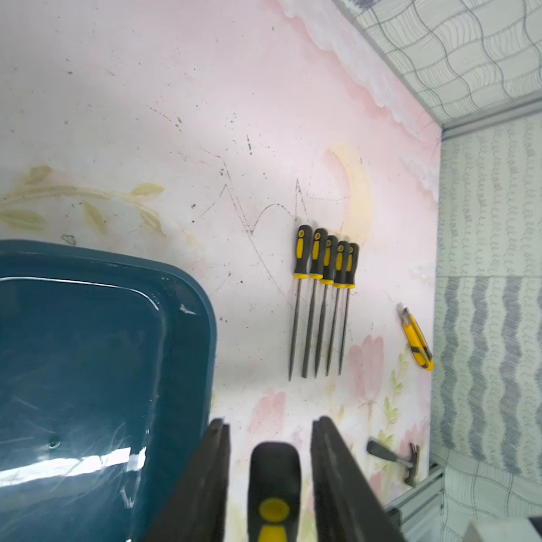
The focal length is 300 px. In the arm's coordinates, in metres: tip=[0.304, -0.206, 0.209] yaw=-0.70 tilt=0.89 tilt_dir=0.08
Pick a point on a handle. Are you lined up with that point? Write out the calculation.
Handle: at (306, 232)
Going straight down, the gripper lands at: (271, 435)
Error right in the picture ≈ 0.206 m
Error up in the picture ≈ 0.117 m
Picture right, in the arm's axes = (cos(yaw), sin(yaw)) = (cos(-0.70), sin(-0.70)) = (0.765, -0.644)
Picture up, in the arm's axes = (-sin(yaw), cos(yaw)) = (0.644, 0.765)
Move = error right × picture right + error up × picture up = 0.206 × (0.765, -0.644) + 0.117 × (0.644, 0.765) = (0.233, -0.043) m
Target = tip + move = (0.304, -0.206) + (0.233, -0.043) = (0.537, -0.249) m
Distance to move = √(0.233² + (-0.043)²) = 0.237 m
Lined up (within 0.02 m)? 0.237 ≥ 0.02, so no
